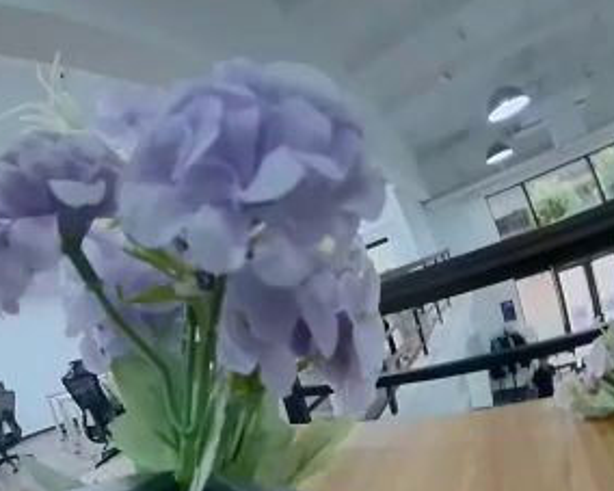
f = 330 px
[request] whether the point at <457, 290> is farther from the viewer than the point at <68, 94>
[reply] no
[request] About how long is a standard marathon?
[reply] A standard marathon is about 42.2 kilometres long.
[request] Estimate the camera's range to the blooms near <212, 217>. (in m) Number only.
[reply] 0.076
[request] depth of the point at <381, 405> relative to the point at <72, 163>, how much more
(in m) Number only.
[reply] 1.832
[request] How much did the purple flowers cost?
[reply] Can't tell from the photo.
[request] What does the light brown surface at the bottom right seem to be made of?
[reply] It seems to be made of wood, or something with a wood-look finish.
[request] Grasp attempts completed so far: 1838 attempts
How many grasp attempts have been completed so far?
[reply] 1838 attempts
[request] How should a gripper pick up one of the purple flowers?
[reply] Gently by the stem, without crushing the petals.
